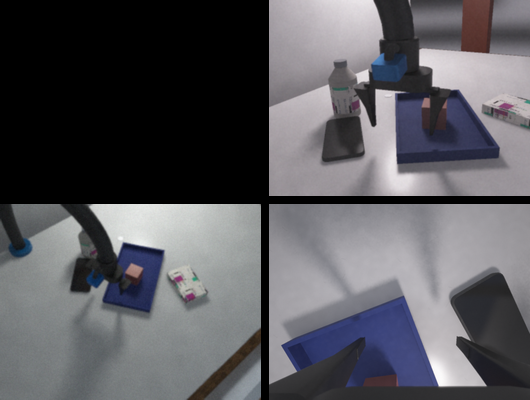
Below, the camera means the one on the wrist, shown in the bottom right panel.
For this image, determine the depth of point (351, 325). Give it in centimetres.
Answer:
16.6 centimetres
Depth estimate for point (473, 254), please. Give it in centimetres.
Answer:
15.4 centimetres
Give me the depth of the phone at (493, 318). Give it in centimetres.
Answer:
16.1 centimetres
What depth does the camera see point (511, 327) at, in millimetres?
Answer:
163 millimetres
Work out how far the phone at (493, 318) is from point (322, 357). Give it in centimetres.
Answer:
25.6 centimetres
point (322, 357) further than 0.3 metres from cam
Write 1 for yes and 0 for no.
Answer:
0
